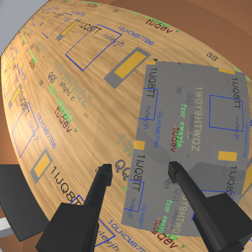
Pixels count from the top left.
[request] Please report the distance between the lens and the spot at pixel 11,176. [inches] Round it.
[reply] Somewhere near 37in.
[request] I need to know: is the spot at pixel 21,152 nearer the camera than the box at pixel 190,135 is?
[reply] no
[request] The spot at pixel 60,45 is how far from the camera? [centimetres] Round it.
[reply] I'd estimate 33cm.
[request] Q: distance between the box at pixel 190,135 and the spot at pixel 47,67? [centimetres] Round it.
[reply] Approximately 40cm.
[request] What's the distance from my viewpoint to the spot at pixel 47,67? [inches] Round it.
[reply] Somewhere near 13in.
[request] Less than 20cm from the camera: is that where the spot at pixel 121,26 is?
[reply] no
